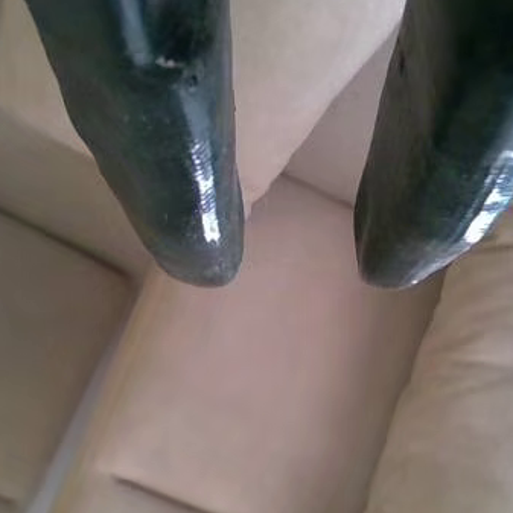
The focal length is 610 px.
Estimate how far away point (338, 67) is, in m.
0.430
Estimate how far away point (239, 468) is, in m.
0.715
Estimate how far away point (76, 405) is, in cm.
98.9
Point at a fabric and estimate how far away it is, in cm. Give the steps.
Location: (251, 411)
Endpoints: (143, 312), (394, 399)
Size in pixels = √((394 − 143)² + (399 − 312)²) = 266 px
Real size ≈ 32.7 cm
Depth = focal length × real size / size in pixels = 610 × 32.7 / 266 = 75.0 cm
